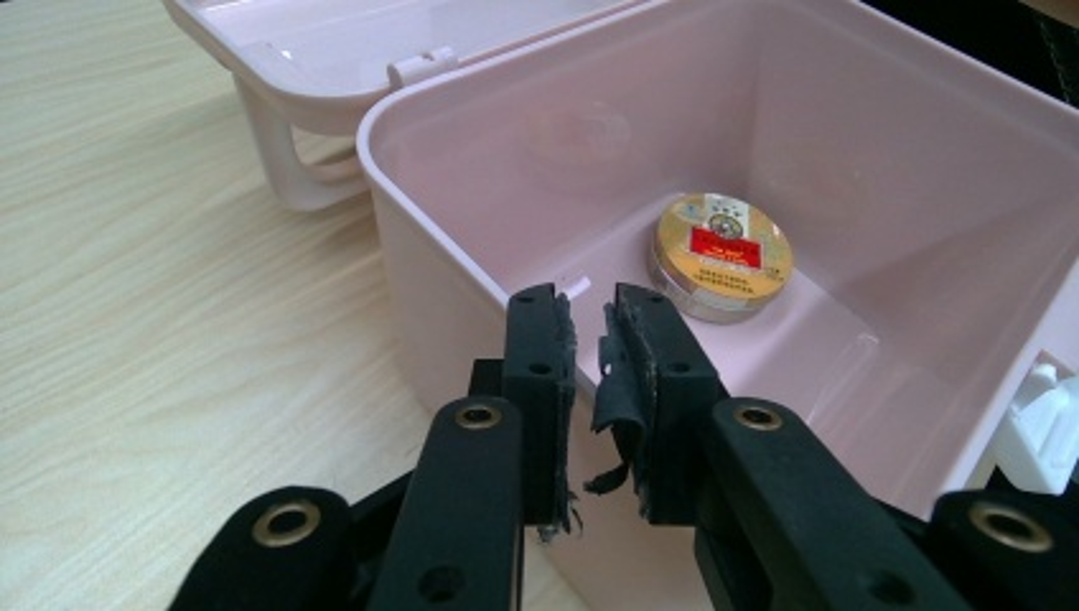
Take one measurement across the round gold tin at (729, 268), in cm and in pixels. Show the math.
Real size ≈ 6.9 cm
Opposite edges: (668, 207), (765, 304)
Size in pixels = sqrt((765 - 668)^2 + (304 - 207)^2) = 137 px
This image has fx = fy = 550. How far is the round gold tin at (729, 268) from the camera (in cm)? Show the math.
Distance = focal length * real size / size in pixels = 550 * 6.9 / 137 = 27.7 cm
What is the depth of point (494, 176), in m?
0.21
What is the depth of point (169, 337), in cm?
23.8
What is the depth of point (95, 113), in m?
0.31
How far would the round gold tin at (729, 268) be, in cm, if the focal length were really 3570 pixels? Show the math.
Distance = focal length * real size / size in pixels = 3570 * 6.9 / 137 = 179.8 cm
